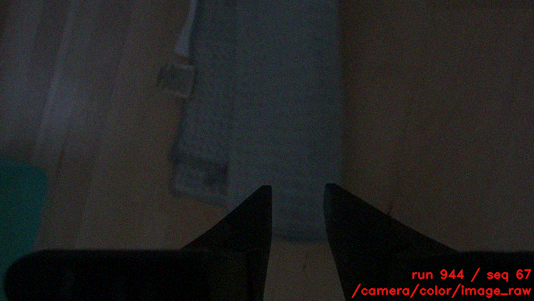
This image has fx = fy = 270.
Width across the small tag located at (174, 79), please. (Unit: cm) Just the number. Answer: 2.5
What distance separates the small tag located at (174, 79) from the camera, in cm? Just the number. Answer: 21.7
